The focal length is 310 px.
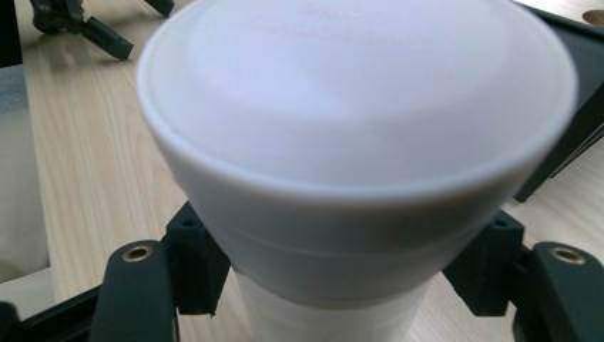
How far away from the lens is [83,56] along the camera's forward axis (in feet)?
1.055

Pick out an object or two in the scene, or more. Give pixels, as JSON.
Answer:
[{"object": "bottle", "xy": [356, 143]}]

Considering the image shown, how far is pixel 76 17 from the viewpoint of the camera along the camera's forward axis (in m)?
0.288

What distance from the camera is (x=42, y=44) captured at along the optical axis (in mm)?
335
